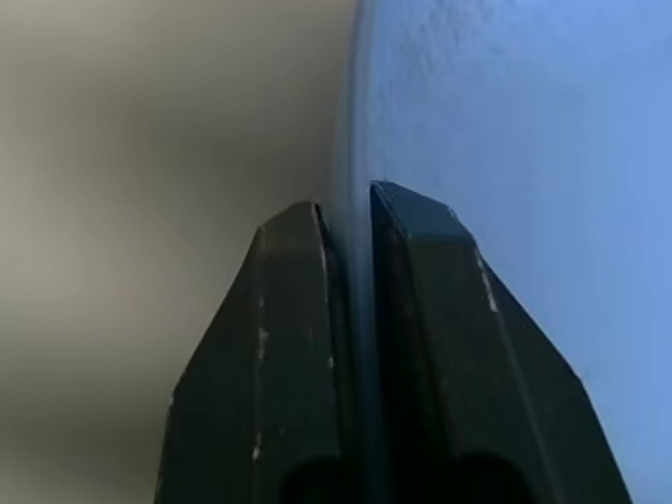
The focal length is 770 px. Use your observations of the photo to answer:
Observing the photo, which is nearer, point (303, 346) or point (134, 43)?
point (303, 346)

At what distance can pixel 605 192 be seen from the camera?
0.431 ft

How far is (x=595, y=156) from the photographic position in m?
0.13

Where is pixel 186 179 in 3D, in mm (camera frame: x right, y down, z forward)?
(-24, -12, 122)

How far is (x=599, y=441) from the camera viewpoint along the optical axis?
0.07 metres

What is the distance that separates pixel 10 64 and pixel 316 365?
8.5 cm

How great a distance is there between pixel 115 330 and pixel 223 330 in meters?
0.05

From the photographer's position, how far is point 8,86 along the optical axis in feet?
0.39

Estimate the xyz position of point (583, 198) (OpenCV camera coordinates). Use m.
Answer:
(0.040, -0.009, 0.130)

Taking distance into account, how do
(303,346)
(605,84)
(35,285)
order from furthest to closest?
(605,84)
(35,285)
(303,346)

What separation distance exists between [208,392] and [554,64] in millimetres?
99

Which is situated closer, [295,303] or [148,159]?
[295,303]

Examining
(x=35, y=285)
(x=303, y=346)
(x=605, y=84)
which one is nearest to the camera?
(x=303, y=346)

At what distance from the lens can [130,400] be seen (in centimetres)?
10.9

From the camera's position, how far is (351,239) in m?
0.08

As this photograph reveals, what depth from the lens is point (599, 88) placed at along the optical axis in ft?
0.46

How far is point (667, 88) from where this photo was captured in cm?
14.6

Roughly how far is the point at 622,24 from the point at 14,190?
0.372ft

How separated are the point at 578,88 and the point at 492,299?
79mm

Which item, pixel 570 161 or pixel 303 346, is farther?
pixel 570 161

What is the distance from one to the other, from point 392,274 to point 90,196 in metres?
0.06

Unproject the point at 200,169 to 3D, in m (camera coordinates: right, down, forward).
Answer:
(-0.022, -0.014, 0.123)

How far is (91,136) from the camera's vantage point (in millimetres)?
120
